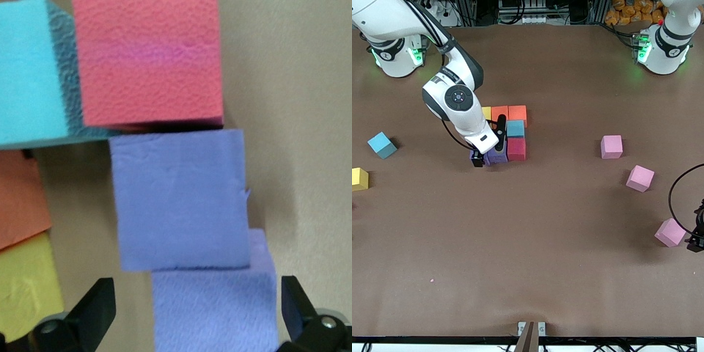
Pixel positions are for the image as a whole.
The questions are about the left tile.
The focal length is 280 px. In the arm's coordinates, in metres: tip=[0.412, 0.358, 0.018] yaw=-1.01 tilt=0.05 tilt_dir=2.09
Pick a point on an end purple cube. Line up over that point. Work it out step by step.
End purple cube: pixel (216, 308)
Where the gripper would land: (198, 280)
Offset right in the image ~ 0.012 m
Offset up in the image ~ 0.006 m (as if seen from straight overhead; perspective puts the point's pixel below the landing spot)
Image right, in the arm's axes = (cos(yaw), sin(yaw)) = (cos(-1.01), sin(-1.01)) = (0.532, -0.847)
Image up, in the arm's axes = (-sin(yaw), cos(yaw)) = (0.847, 0.532)
Move = offset right * image right + offset up * image up = 0.012 * (0.532, -0.847) + 0.006 * (0.847, 0.532) = (0.011, -0.007) m
Target = tip + move = (0.412, 0.358) + (0.011, -0.007) = (0.423, 0.351) m
Length of the move = sqrt(0.011**2 + (-0.007)**2) = 0.013 m
Lined up already (within 0.02 m)? 0.013 < 0.02, so yes
